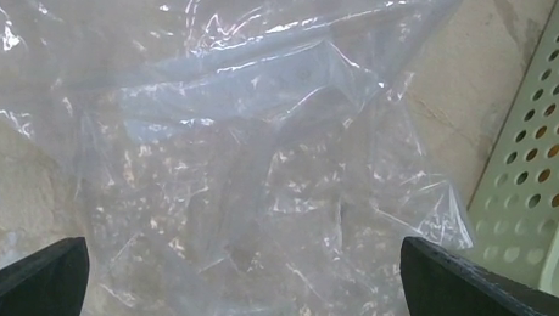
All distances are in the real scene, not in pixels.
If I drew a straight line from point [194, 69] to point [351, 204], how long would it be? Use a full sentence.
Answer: Point [194, 69] and point [351, 204] sit about 14 centimetres from each other.
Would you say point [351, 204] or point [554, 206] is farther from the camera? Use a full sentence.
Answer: Out of point [351, 204] and point [554, 206], the one further from the camera is point [351, 204].
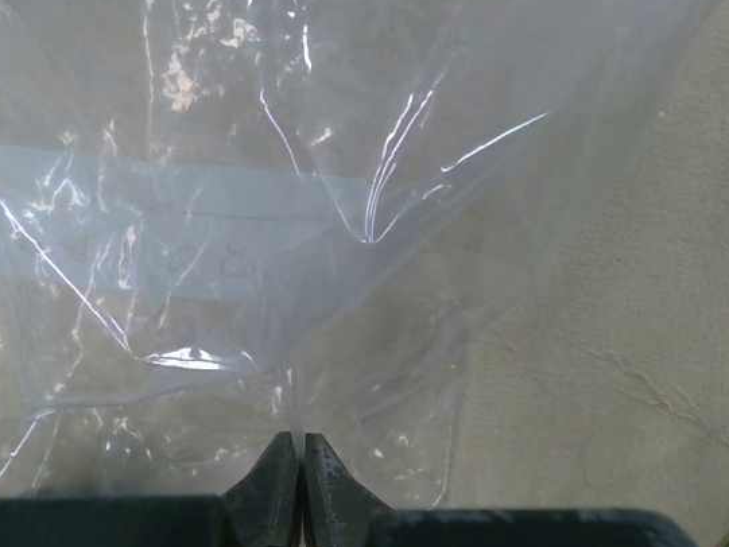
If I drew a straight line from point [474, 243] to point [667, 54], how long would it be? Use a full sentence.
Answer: Point [474, 243] and point [667, 54] sit about 7 centimetres from each other.
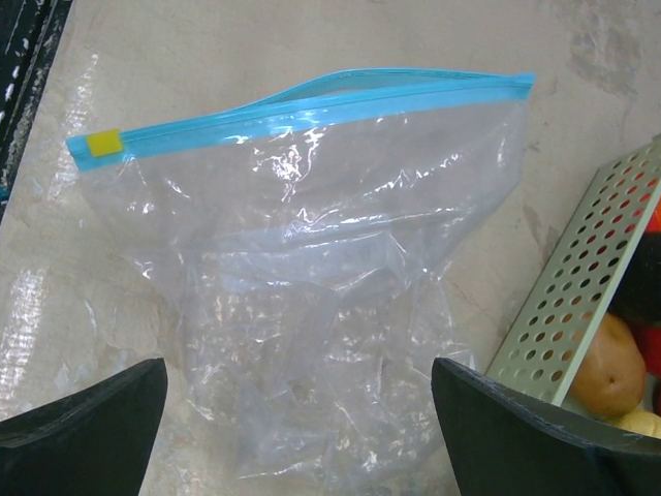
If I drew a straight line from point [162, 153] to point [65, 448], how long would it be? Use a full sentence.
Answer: Point [162, 153] and point [65, 448] sit about 15 centimetres from each other.
